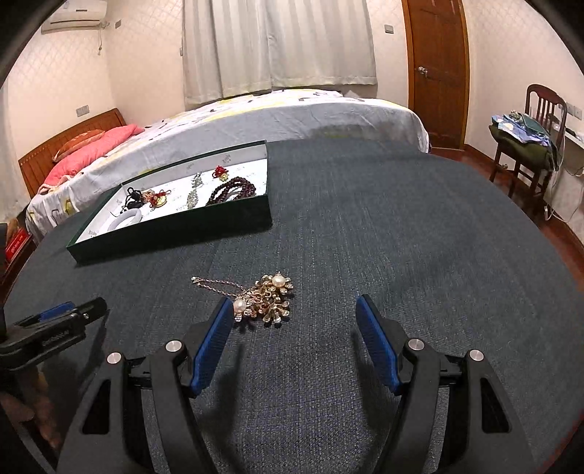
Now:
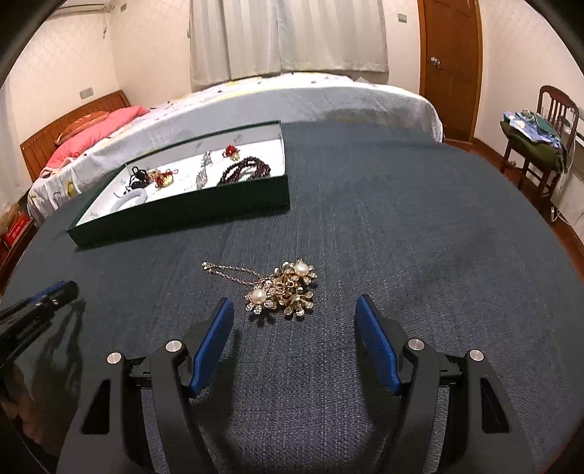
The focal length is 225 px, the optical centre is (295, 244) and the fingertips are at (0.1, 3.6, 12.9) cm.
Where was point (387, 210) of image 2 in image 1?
[366, 222]
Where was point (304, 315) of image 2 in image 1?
[281, 322]
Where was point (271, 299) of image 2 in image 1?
[251, 308]
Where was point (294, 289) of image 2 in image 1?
[272, 299]
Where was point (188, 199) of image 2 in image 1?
[179, 218]
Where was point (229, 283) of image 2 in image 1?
[215, 295]
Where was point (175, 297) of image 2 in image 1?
[167, 309]
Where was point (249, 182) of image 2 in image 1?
[236, 202]
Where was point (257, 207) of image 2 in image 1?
[242, 225]
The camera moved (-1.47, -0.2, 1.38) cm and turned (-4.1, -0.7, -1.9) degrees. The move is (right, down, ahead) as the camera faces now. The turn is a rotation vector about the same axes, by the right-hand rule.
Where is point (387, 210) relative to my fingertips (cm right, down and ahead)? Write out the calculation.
In image 1: (366, 222)
Lens distortion: too large to triangulate
Depth by eye ≈ 19.8 cm
Right of the camera ≈ 8.8 cm
Down from the camera ≈ -3.3 cm
From the fingertips = (right, down, depth) - fingertips = (8.8, -3.3, 19.8) - (0.1, 3.6, 12.9) = (8.7, -6.9, 6.9) cm
Would closing now pinch that exact spot? no
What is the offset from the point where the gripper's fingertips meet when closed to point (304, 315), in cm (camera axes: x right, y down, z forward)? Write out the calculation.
In image 1: (281, 322)
Lens distortion: small
With the camera's turn undone = (281, 322) rotated by (4.1, 0.7, 1.9) degrees = (282, 304)
Parallax in x = 282 - 304 = -22 px
Pixels from centre = 282 - 295 = -13 px
Depth = (focal length × move right - pixels from centre × move ahead) / parallax = (225 × (-1.47) - (-13) × 1.38) / (-22) = (-330.75 - (-17.94)) / (-22) = -312.81 / (-22) = 14.2 cm
Right of the camera = (x - centre x) × depth / focal length = (304 - 295) × 14.2 / 225 = 0.6 cm
Down from the camera = (y - centre y) × depth / focal length = (315 - 244) × 14.2 / 225 = 4.5 cm
From the fingertips = (right, down, depth) - fingertips = (0.6, 4.5, 14.2) - (0.1, 3.6, 12.9) = (0.5, 0.9, 1.3) cm
Would closing now pinch that exact spot? maybe
